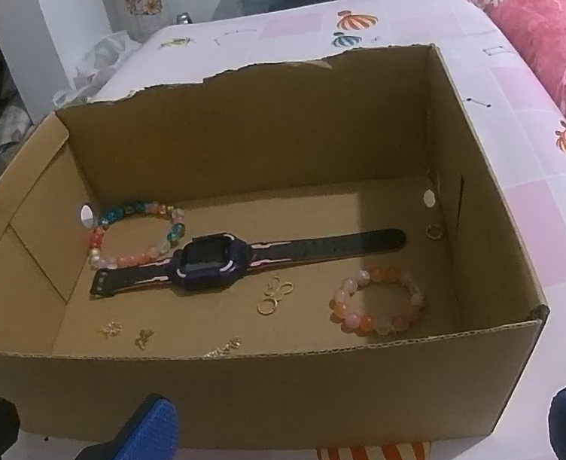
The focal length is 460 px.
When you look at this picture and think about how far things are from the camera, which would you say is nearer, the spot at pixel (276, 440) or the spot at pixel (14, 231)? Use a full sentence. Measured from the camera, the closer of the spot at pixel (276, 440) and the spot at pixel (14, 231) is the spot at pixel (276, 440).
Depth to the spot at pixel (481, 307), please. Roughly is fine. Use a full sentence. Relative to the camera, the spot at pixel (481, 307) sits at a depth of 21 centimeters.
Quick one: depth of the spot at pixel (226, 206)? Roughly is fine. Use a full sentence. The range from the camera to the spot at pixel (226, 206) is 38 centimeters.
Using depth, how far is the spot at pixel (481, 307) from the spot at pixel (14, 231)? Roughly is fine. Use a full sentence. The real-world distance between the spot at pixel (481, 307) and the spot at pixel (14, 231) is approximately 30 centimeters.
